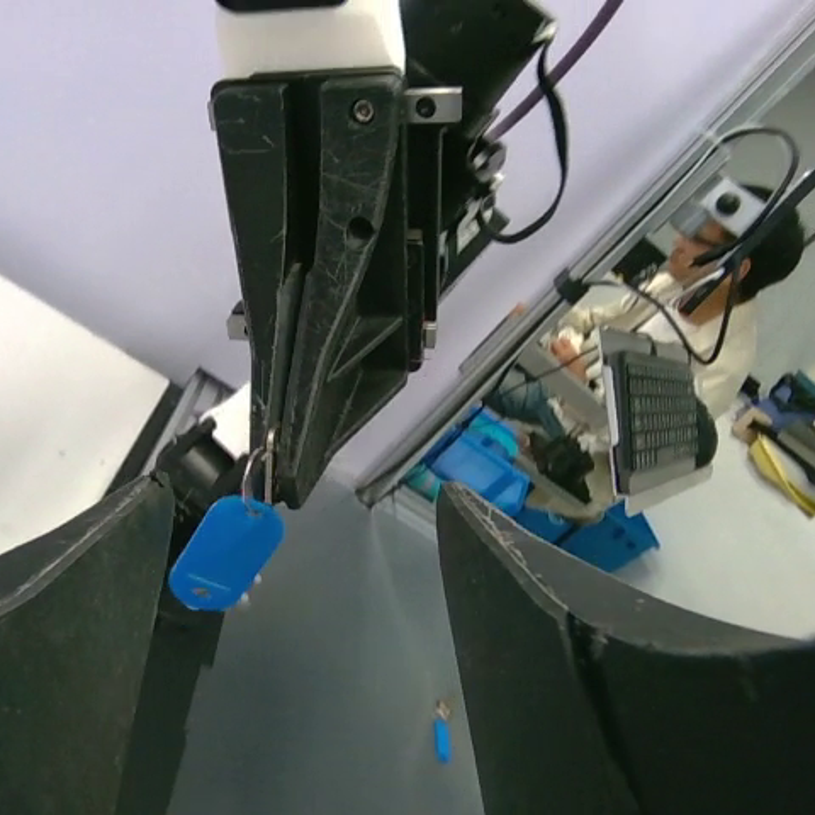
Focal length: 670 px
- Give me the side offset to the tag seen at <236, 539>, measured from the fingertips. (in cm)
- Left: 1.9 cm
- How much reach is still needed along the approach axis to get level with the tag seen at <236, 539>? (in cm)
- 1.0 cm
